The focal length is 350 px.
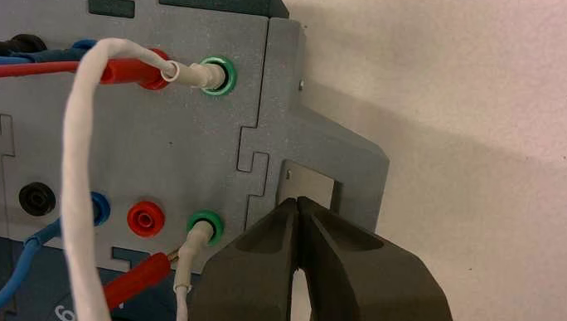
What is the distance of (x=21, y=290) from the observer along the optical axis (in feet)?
0.483

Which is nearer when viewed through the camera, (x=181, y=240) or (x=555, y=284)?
(x=181, y=240)

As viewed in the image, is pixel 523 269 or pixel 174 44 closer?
pixel 174 44

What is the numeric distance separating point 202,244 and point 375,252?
0.195 ft

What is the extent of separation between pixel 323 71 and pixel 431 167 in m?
0.065

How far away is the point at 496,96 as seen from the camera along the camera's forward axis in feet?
0.492

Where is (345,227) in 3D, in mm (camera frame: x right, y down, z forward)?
(18, 20, 104)

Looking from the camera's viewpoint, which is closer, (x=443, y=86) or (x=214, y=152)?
(x=214, y=152)

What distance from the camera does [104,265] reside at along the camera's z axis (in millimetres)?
138

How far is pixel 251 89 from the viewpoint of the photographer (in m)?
0.111

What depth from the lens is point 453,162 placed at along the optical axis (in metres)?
0.159

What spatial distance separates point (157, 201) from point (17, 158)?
0.056 metres

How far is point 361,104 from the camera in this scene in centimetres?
15.7

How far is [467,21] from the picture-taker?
5.67 inches

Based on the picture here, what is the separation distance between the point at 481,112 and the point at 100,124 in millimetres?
152

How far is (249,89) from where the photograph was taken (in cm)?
11.1

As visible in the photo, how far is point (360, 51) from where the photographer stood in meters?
0.152

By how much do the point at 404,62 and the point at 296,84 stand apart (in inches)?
2.50

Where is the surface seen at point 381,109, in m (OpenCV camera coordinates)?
(0.043, -0.023, 0.157)

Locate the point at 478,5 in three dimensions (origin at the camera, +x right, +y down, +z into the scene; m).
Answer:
(0.079, -0.063, 0.142)

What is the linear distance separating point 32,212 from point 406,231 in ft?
0.522
